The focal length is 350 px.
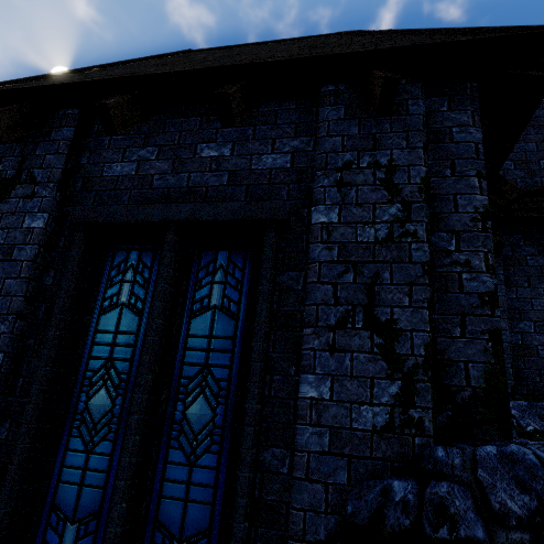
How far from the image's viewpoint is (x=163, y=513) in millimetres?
2810

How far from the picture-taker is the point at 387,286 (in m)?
2.78

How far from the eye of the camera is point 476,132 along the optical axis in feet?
11.1

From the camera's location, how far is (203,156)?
3990 millimetres

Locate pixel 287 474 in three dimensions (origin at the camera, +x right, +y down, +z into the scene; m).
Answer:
(0.13, 1.57, 2.61)

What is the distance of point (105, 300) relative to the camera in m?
3.72

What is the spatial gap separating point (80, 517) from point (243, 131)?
401 cm

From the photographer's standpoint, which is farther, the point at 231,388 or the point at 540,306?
the point at 540,306

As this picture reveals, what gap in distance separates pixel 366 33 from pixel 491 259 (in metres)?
4.55

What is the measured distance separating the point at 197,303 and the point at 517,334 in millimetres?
4946

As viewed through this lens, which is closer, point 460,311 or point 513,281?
point 460,311

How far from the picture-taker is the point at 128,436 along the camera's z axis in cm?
288

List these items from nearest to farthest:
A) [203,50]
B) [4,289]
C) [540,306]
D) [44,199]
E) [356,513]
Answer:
[356,513], [4,289], [44,199], [540,306], [203,50]

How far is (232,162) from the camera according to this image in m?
3.87

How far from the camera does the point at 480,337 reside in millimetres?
2662

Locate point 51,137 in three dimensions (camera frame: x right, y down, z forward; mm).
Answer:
(-2530, -1531, 4311)

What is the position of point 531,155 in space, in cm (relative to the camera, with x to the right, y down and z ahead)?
(469, -208, 634)

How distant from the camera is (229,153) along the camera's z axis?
3.93 metres

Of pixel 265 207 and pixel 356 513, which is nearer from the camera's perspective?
pixel 356 513

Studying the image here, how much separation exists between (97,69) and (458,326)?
635cm

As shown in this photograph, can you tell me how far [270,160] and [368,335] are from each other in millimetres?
2122

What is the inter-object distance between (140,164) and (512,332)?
19.0ft

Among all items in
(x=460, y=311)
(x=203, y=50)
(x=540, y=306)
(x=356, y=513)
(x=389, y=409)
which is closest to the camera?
(x=356, y=513)
